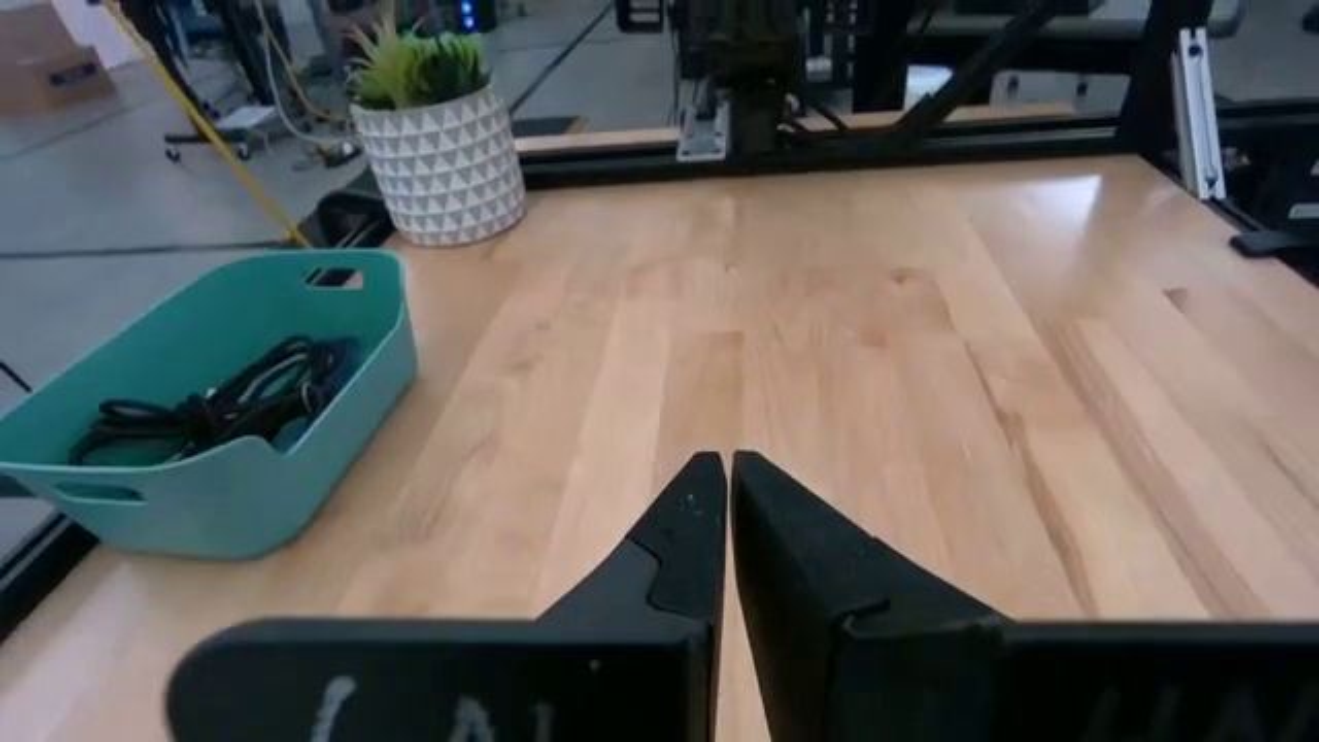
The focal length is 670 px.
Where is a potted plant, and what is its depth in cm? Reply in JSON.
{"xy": [427, 106], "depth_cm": 54.3}
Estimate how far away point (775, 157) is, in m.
0.67
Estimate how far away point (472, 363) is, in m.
0.46
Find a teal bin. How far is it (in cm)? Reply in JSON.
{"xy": [221, 503], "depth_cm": 30.3}
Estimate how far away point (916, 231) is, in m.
0.55
